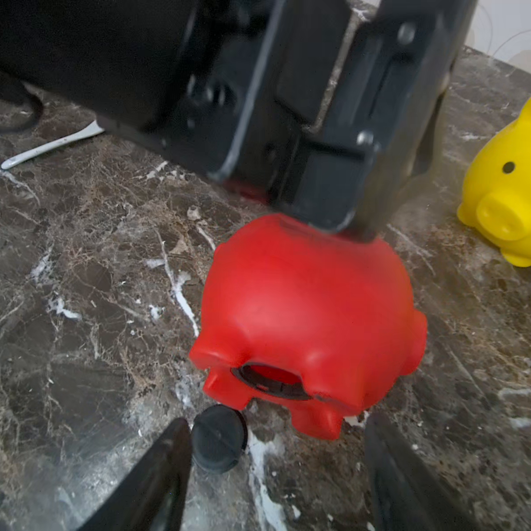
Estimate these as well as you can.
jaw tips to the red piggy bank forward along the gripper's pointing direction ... 27 mm
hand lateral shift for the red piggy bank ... 13 mm right
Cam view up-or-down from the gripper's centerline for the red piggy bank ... Up
